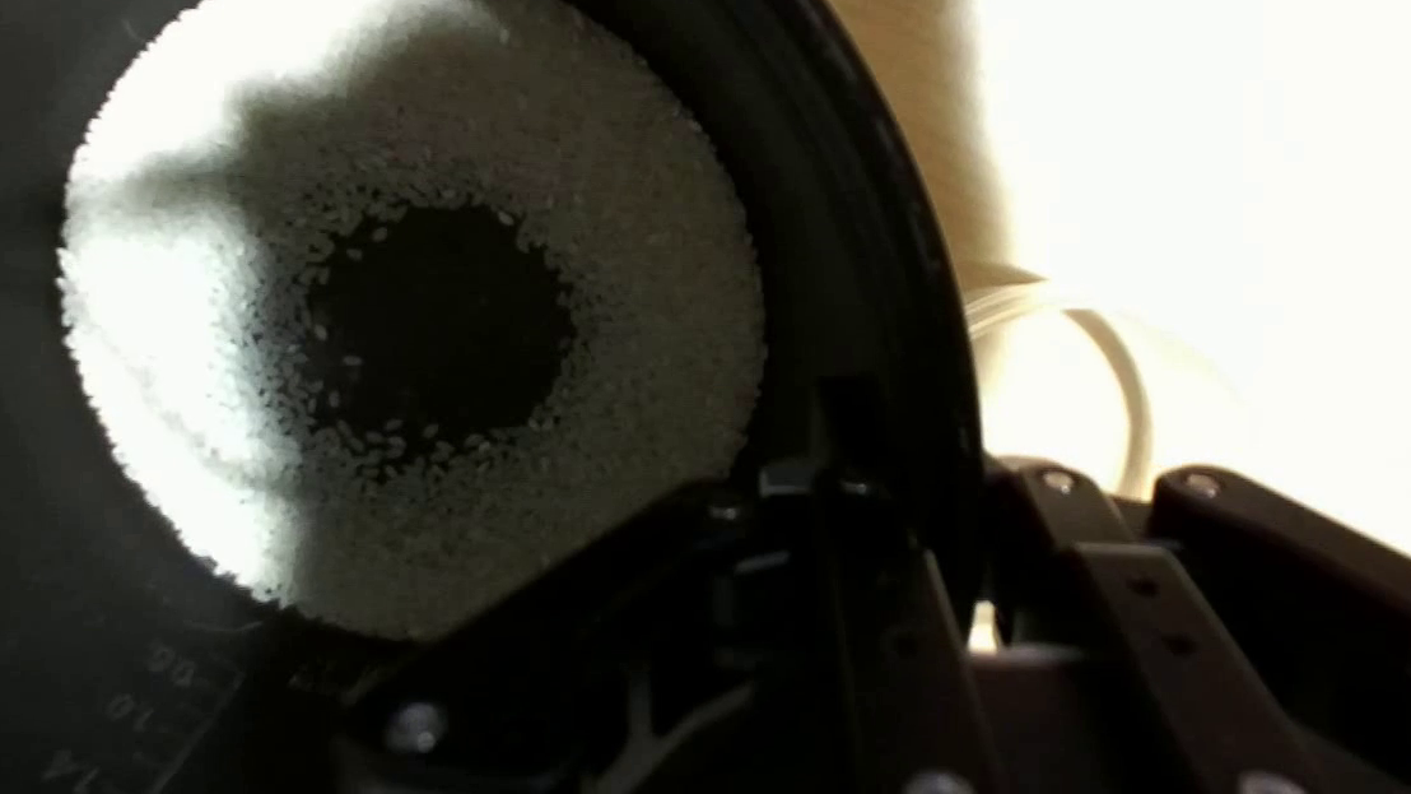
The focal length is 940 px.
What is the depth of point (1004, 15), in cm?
31.1
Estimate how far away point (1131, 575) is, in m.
0.099
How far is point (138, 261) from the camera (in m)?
0.217
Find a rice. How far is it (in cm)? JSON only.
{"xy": [378, 88], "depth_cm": 20.7}
